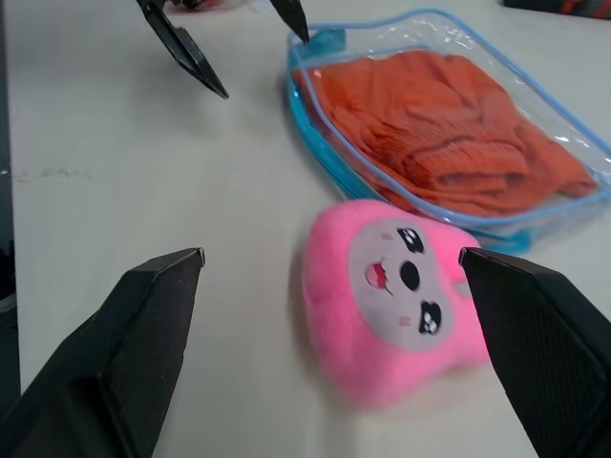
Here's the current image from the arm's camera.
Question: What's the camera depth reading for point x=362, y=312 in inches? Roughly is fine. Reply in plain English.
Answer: About 6 in.

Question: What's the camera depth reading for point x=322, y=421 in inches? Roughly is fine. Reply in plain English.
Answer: About 7 in.

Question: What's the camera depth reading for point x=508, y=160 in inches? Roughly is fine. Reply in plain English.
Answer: About 11 in.

